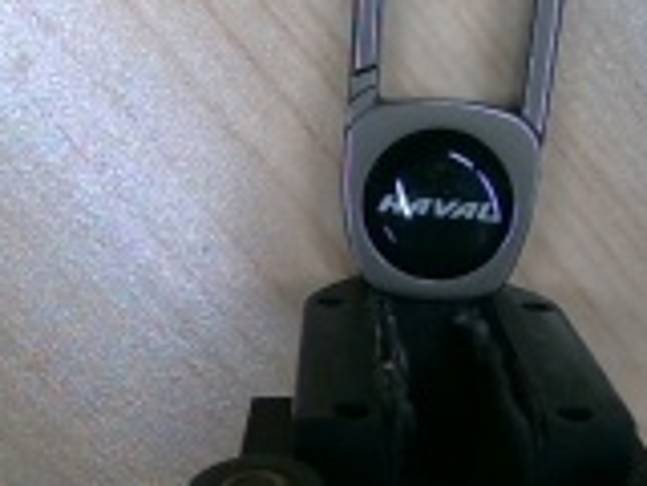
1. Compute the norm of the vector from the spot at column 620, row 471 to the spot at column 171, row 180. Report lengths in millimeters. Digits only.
59
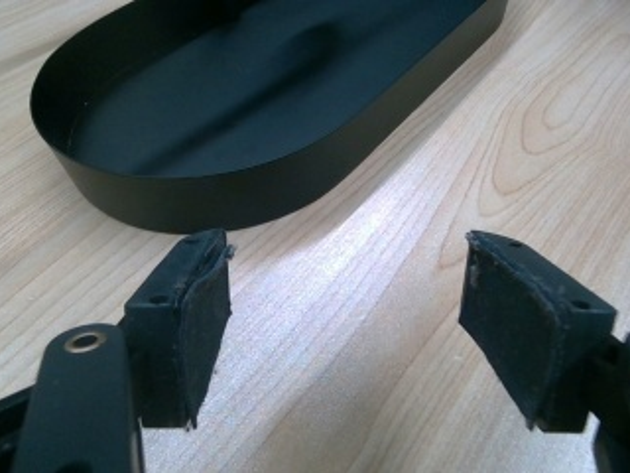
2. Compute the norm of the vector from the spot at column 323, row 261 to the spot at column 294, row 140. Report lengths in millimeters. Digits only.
67
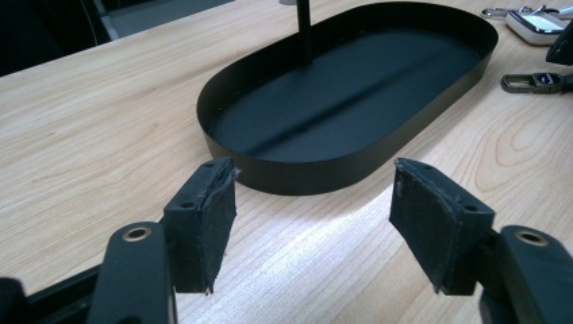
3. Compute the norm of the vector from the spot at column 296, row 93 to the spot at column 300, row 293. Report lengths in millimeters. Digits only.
177
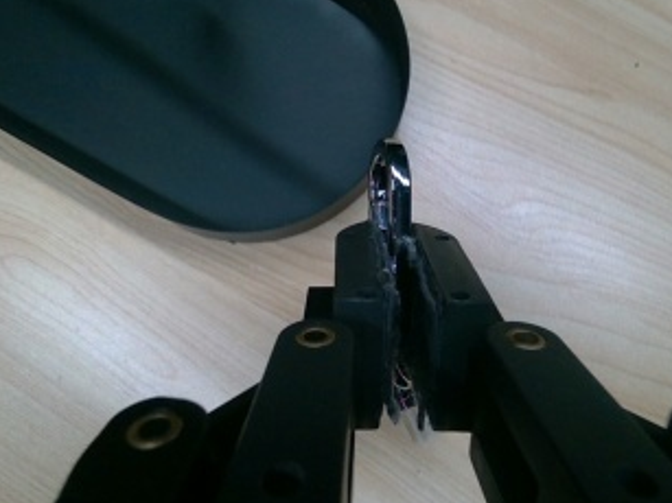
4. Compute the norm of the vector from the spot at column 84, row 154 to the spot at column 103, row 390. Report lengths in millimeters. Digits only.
116
